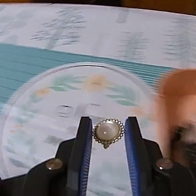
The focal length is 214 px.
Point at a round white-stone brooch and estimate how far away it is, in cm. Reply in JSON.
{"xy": [108, 131], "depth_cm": 12.9}
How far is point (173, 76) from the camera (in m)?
0.217
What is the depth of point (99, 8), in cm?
40.3
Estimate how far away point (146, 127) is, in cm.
22.7
